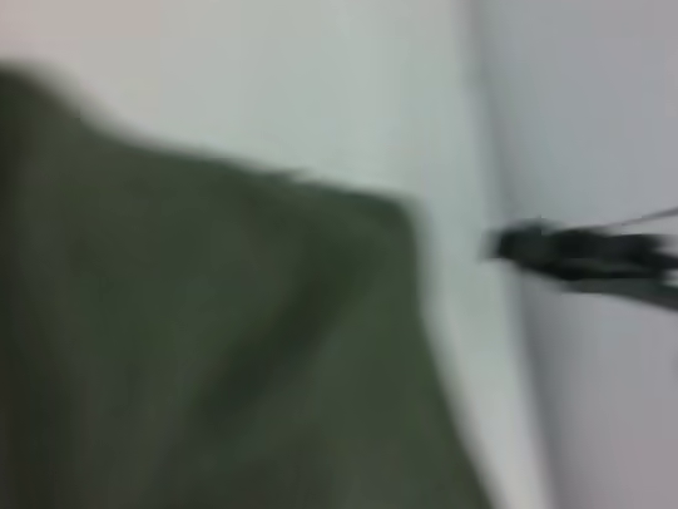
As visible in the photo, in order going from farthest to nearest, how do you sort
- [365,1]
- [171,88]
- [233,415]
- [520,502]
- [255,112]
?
1. [520,502]
2. [365,1]
3. [255,112]
4. [171,88]
5. [233,415]

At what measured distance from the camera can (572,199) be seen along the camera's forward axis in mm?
829

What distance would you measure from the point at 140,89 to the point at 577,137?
24.49 inches

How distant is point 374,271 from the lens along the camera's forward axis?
367 millimetres

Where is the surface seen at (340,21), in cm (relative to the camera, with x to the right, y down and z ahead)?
(0.1, -16.2, 53.4)

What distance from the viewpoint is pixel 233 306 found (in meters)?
0.283

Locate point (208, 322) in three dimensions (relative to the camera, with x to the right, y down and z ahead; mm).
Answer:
(-46, 24, 267)

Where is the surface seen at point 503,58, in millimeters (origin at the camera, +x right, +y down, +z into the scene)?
(182, -218, 862)

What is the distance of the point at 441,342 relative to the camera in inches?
23.64

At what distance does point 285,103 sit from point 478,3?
52.5 cm

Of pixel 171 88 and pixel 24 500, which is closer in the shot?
pixel 24 500

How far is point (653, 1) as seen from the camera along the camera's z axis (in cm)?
79.8

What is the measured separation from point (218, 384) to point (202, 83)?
0.501 ft

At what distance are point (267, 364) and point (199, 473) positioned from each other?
0.187ft

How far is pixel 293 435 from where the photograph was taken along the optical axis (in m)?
0.284

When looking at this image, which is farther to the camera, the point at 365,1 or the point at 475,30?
the point at 475,30

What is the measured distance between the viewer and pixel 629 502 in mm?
802

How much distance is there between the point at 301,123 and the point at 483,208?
423 millimetres

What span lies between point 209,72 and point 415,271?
144 mm

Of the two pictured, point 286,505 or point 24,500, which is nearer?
point 24,500

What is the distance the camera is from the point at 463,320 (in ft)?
2.196

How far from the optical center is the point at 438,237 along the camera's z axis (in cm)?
64.9

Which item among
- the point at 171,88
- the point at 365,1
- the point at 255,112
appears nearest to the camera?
the point at 171,88
